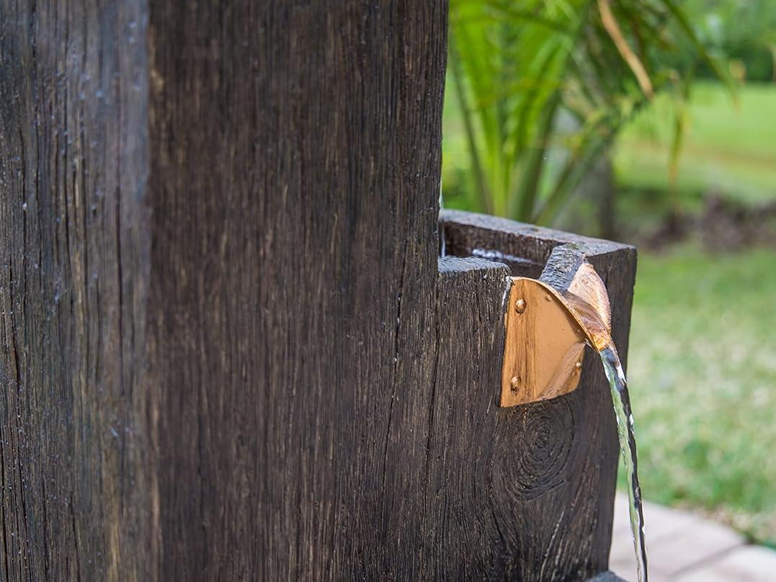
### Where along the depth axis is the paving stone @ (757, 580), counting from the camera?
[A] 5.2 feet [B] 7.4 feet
A

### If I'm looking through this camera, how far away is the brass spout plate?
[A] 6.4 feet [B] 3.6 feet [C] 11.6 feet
B

